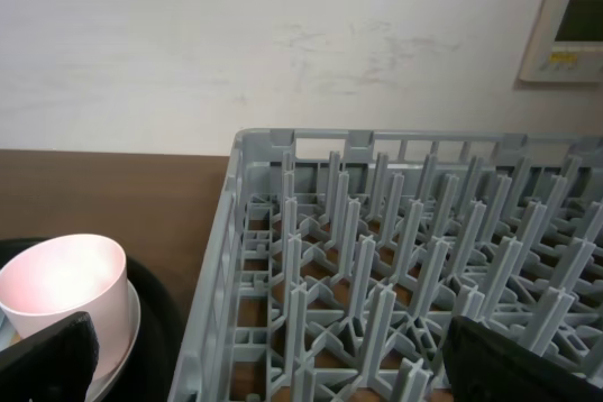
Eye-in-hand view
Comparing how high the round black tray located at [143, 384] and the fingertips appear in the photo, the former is lower.
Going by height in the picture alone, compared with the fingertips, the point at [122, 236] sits higher.
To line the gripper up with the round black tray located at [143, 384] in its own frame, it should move 90mm to the left and 157mm down.
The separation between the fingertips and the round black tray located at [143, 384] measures 211mm.
